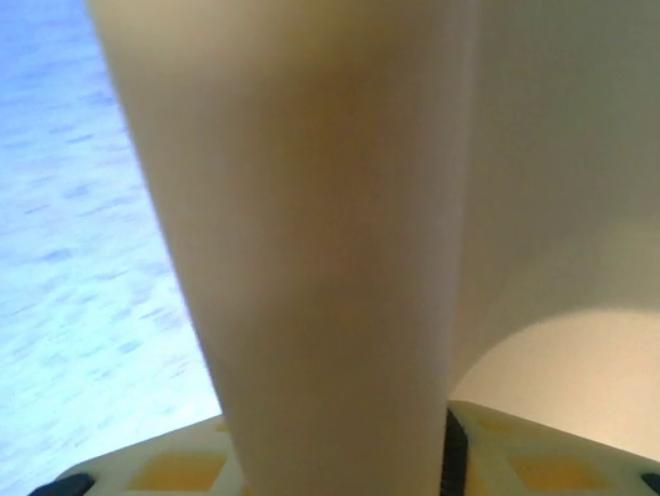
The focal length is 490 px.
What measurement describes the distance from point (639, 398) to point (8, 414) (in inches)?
9.37

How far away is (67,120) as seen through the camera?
0.474 feet

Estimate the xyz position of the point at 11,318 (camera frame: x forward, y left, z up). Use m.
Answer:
(0.190, 0.120, -0.027)

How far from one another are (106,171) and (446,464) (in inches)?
4.83

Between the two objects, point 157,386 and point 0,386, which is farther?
point 0,386

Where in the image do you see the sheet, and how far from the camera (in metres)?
(330, 251), 0.046 metres

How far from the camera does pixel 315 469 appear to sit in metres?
0.058

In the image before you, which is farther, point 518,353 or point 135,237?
point 135,237

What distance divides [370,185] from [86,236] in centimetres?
14.0

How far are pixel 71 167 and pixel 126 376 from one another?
75mm

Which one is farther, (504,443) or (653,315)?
(653,315)

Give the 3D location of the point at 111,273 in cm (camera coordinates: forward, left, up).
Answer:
(16.1, 7.0, -0.8)

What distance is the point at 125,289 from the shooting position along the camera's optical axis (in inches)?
6.34

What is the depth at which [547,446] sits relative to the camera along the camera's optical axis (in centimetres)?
6.9

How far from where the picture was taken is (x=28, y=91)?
146 mm

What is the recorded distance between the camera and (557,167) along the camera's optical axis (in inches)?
3.23

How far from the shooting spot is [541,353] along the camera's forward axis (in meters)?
0.096

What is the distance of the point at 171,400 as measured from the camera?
0.173 meters
